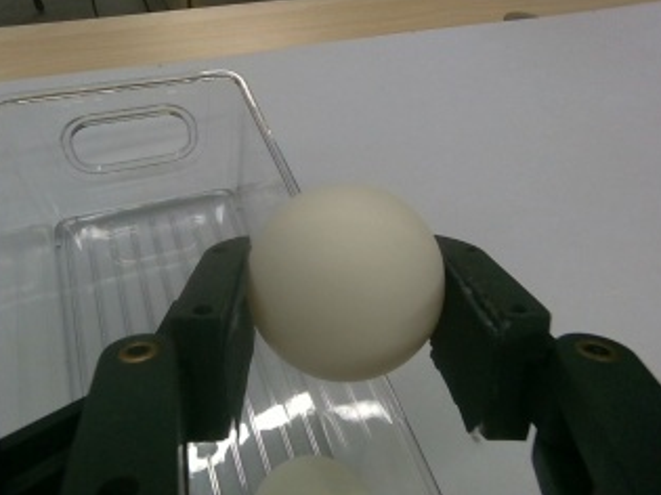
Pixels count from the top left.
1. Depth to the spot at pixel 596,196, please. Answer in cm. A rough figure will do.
about 30 centimetres
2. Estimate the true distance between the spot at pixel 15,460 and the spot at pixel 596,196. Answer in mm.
about 323 millimetres
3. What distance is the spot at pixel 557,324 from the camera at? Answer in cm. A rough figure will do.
about 24 centimetres
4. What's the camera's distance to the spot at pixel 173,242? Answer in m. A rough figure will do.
about 0.22 metres
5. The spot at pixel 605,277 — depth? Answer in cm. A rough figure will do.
about 26 centimetres
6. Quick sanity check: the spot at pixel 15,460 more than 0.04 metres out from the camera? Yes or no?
yes
